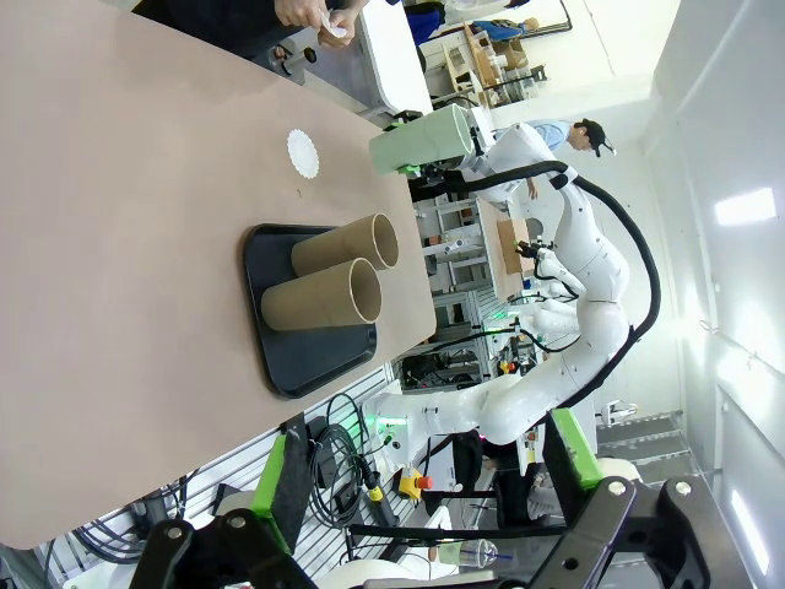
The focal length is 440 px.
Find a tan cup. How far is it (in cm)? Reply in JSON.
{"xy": [339, 295], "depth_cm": 54.9}
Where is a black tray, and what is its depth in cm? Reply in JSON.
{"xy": [301, 361], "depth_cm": 67.7}
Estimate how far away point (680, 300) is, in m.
4.262
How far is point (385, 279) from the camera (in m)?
1.015
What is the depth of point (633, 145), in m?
4.401
